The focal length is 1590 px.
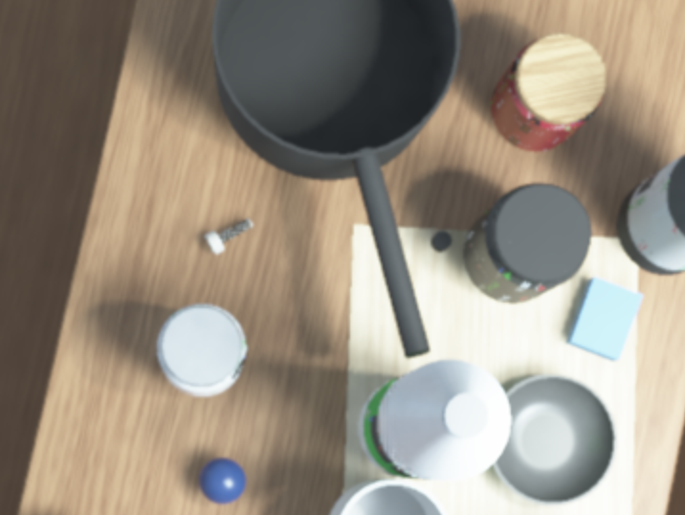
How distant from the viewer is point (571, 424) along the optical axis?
1.381 meters

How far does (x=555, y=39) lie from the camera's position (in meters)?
1.313

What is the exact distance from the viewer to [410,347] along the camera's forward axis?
48.85 inches

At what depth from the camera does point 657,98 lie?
4.705 feet

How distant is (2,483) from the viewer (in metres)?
2.076

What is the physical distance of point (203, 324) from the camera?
4.157ft

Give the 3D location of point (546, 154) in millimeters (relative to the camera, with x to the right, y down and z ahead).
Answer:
(180, -91, 1419)

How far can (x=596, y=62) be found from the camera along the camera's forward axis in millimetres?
1314

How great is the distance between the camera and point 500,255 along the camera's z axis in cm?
126.3

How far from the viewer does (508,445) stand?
1372mm
